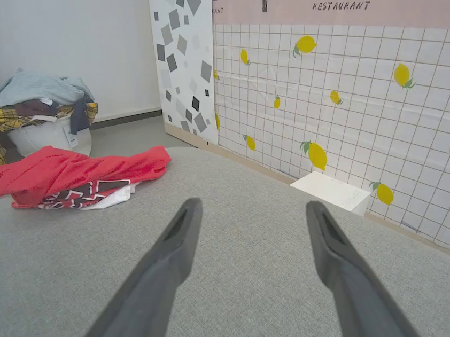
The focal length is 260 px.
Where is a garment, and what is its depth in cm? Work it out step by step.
Location: (74, 175)
Edge pixels: (76, 152), (77, 207)
Size in the image = √((77 − 76)² + (207 − 152)²) = 55 px
True size ≈ 7.8 cm
Depth = focal length × true size ÷ size in the image = 260 × 7.8 ÷ 55 = 36.9 cm
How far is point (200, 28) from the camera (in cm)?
117.1
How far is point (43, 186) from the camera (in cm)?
33.3
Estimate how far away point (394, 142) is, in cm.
77.6
